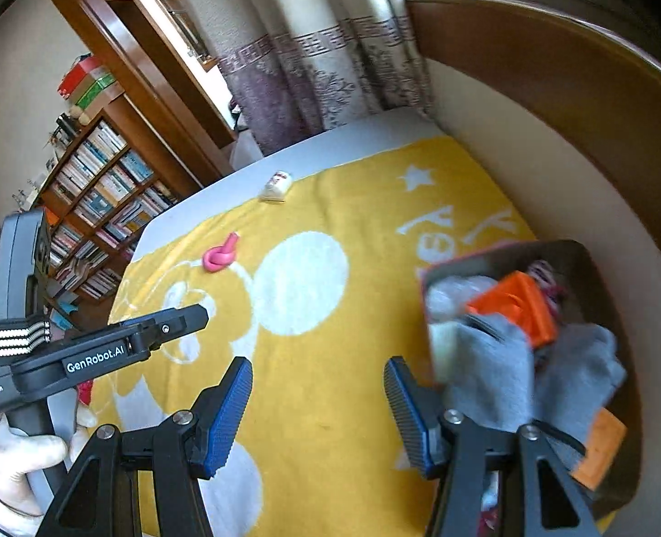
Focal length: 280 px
How far do you reckon the orange block near (517, 307) is from the spot at pixel (235, 63)? Answer in a sentence.
Answer:
Between the orange block near (517, 307) and the spot at pixel (235, 63), the distance is 64.6 cm.
The orange block near (517, 307) vs the spot at pixel (234, 343): is the first one farther from the camera? Write 1 for yes and 0 for no.
Answer:
0
Which sits in front relative to the camera, the spot at pixel (234, 143) or the spot at pixel (243, 81)? Answer in a sentence.
Answer:
Measured from the camera, the closer of the spot at pixel (234, 143) and the spot at pixel (243, 81) is the spot at pixel (243, 81).
I want to know how far the spot at pixel (258, 465) is from the spot at pixel (234, 343). Answer in a sentence.
Answer:
The spot at pixel (258, 465) and the spot at pixel (234, 343) sit about 15.5 cm from each other.
Can you see whether the spot at pixel (330, 75) or the spot at pixel (258, 465) is farther from the camera? Answer in a sentence.
Answer:
Looking at the spot at pixel (330, 75) and the spot at pixel (258, 465), the one further back is the spot at pixel (330, 75).
In the actual world, the spot at pixel (330, 75) is how far from the spot at pixel (183, 121)? Answer in a sentence.
Answer:
A string stretched from the spot at pixel (330, 75) to the spot at pixel (183, 121) would measure 129.8 cm.
which is nearer, the spot at pixel (235, 63) or the spot at pixel (183, 121)
Answer in a sentence.
Answer:
Comparing how far the spot at pixel (235, 63) and the spot at pixel (183, 121) are from the camera, the nearer is the spot at pixel (235, 63).
